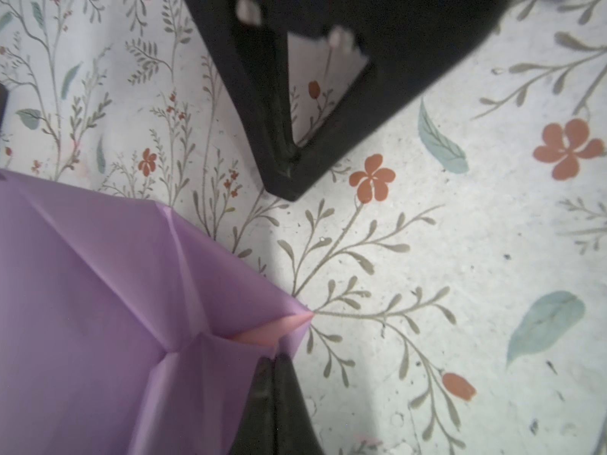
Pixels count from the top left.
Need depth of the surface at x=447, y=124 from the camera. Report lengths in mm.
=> 107 mm
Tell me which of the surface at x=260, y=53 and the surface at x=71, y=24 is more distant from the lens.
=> the surface at x=71, y=24
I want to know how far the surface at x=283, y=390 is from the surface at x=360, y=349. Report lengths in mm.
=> 45 mm
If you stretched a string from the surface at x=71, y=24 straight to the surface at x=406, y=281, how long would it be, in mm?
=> 265 mm
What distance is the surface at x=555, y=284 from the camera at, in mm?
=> 96 mm
